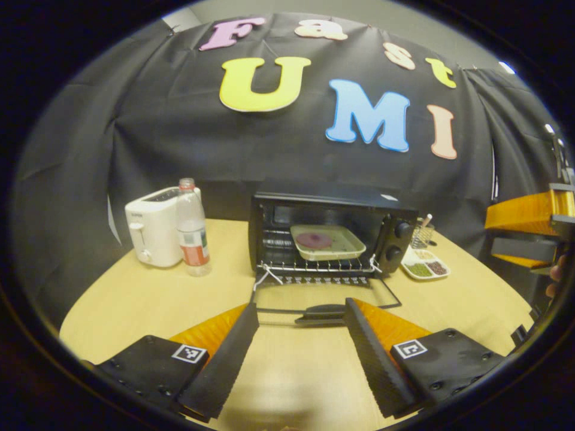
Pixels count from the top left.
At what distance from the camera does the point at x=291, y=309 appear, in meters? Looks like 0.314 meters.
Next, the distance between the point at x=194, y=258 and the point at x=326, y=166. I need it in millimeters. My estimate is 532 millimeters.
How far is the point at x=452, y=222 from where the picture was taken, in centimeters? Maybe 72.5 centimeters.
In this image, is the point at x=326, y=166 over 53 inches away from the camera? No
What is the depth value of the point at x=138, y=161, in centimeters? Somewhere near 59.9 centimeters.
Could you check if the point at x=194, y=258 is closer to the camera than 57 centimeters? Yes
